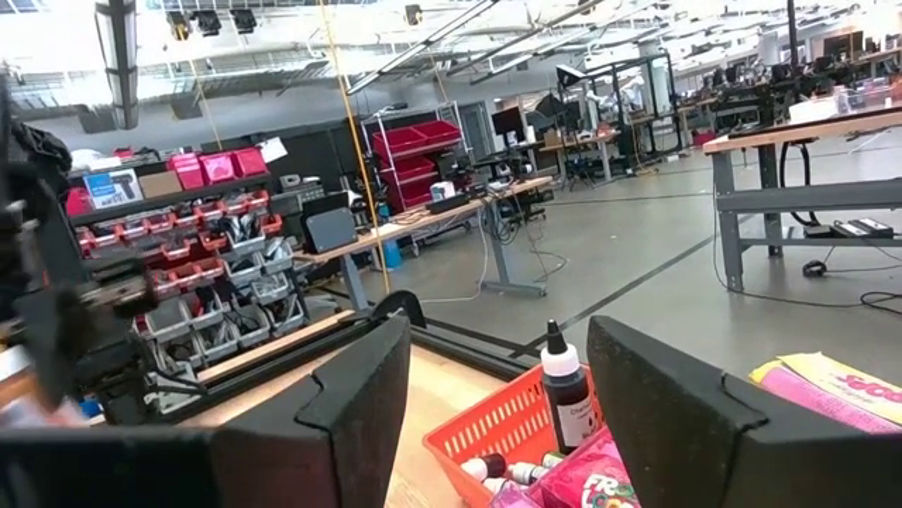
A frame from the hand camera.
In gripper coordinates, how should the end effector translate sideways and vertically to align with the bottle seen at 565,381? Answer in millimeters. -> right 72 millimeters; down 149 millimeters
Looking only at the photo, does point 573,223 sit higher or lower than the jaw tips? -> higher
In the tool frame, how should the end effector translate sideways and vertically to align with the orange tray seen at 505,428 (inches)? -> right 1.3 inches; down 8.4 inches
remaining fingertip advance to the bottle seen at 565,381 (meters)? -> approximately 0.187 meters
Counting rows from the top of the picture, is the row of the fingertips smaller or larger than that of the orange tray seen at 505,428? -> smaller
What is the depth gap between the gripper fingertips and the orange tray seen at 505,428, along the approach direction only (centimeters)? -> approximately 21.1 centimeters
